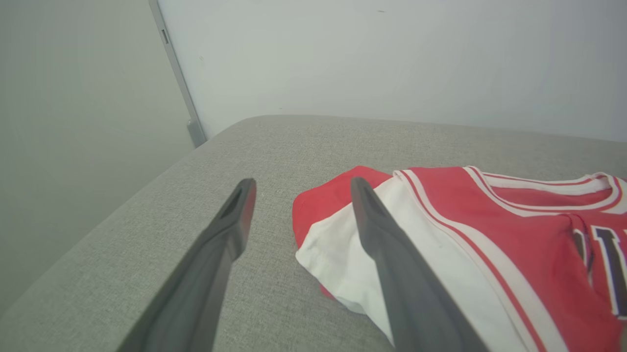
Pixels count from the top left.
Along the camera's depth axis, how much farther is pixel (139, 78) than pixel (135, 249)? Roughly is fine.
About 40 centimeters
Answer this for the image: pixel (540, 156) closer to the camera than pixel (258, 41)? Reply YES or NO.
YES
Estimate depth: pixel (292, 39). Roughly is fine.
About 59 centimeters
